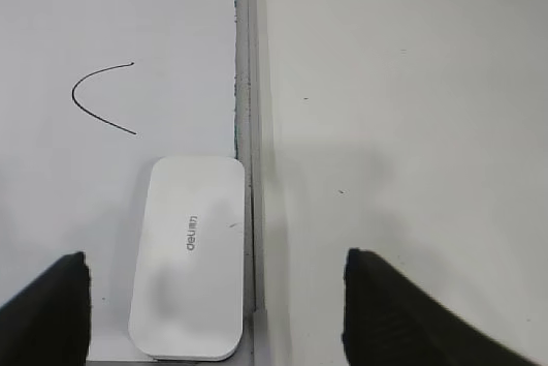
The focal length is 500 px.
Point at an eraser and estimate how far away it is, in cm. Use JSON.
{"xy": [189, 255], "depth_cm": 29.3}
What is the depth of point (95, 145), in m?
0.380
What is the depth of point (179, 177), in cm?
32.8
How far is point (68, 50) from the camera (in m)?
0.440
